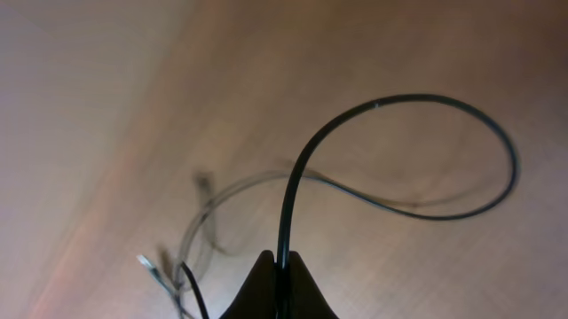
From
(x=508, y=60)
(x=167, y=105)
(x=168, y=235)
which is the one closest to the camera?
(x=508, y=60)

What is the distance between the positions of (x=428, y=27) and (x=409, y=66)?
37 mm

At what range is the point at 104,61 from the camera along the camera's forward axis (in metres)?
0.353

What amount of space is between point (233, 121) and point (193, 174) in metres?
0.081

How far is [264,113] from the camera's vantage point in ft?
1.014

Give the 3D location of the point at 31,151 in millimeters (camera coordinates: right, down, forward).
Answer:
(-305, -8, 348)

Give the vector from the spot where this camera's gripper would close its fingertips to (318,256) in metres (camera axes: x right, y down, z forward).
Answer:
(0.034, 0.054, 0.164)

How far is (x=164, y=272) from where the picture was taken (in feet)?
1.112

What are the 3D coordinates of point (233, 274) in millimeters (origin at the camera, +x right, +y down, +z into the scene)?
(-49, 120, 296)

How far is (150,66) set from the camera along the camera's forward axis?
39.8cm

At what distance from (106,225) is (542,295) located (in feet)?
1.539

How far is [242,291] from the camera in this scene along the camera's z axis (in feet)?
0.218

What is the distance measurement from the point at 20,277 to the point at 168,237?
0.916 feet

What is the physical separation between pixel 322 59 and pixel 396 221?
168 mm

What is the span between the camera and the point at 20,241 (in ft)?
1.305

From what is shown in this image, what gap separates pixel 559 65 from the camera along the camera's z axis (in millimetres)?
202

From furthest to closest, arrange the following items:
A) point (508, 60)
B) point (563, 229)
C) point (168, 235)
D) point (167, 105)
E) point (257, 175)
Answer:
point (167, 105) > point (168, 235) > point (257, 175) > point (508, 60) > point (563, 229)

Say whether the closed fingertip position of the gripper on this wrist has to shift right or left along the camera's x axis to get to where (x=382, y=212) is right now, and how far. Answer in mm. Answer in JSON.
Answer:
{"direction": "right", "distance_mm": 85}

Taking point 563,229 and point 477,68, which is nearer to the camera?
point 563,229

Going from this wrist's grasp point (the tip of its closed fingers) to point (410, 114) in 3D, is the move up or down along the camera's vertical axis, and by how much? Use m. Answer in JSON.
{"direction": "up", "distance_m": 0.072}

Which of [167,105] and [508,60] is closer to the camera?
[508,60]

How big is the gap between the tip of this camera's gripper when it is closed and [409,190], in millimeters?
173

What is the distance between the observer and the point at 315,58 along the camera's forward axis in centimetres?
29.2

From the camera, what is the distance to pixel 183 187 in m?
0.346

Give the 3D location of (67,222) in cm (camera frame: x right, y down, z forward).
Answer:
(-32.5, 9.8, 43.4)

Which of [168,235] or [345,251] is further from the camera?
[168,235]

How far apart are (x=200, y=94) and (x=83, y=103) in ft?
0.492
